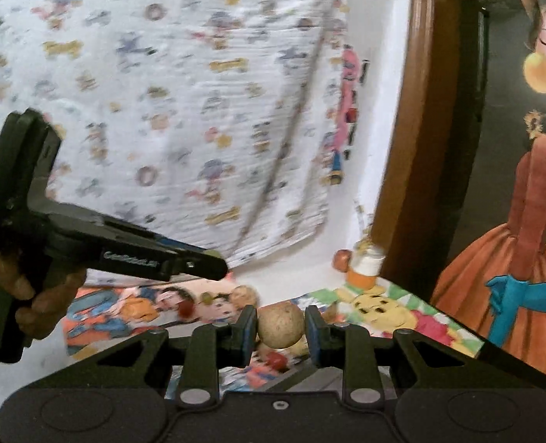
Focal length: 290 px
The printed cloth at pixel (x=184, y=123) has a depth from the camera of 463 mm.
The estimated distance from the brown fruit at pixel (x=279, y=324) to point (x=151, y=323) is 419 mm.
The brown fruit at pixel (x=279, y=324) sits 115 mm from the camera.
Point (x=319, y=157) sits 655 mm from the camera.
